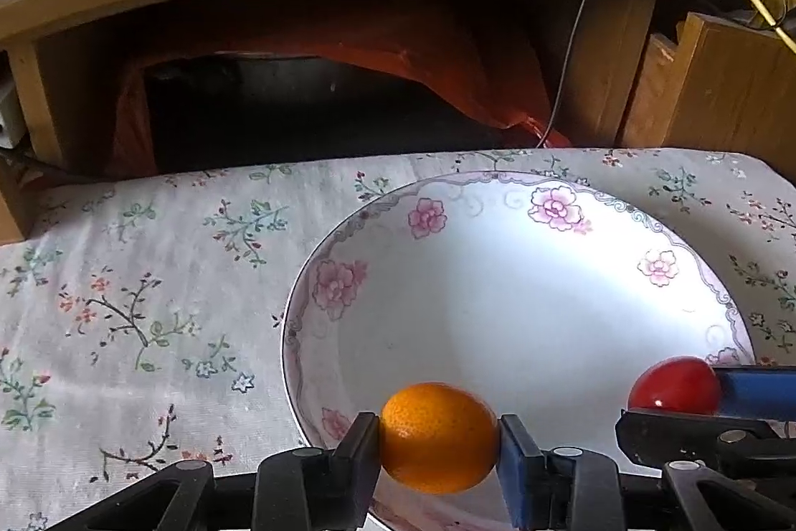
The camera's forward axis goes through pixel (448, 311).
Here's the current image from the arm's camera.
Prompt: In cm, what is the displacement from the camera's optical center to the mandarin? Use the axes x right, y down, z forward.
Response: (-0.1, 3.2, 13.0)

